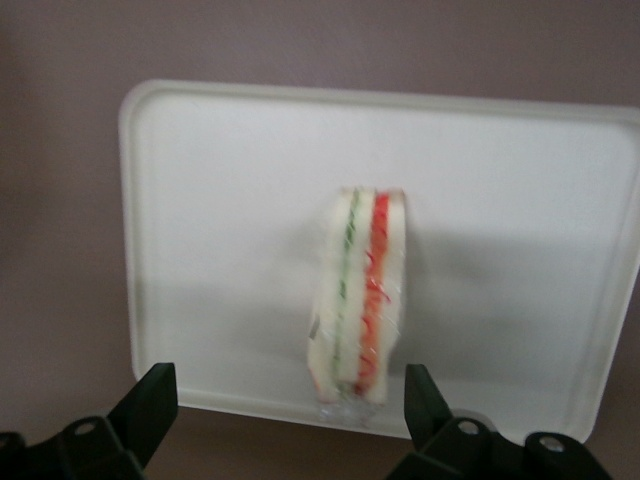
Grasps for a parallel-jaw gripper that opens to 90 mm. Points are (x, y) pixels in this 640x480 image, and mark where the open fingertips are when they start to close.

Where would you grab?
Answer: [[298, 304], [417, 314]]

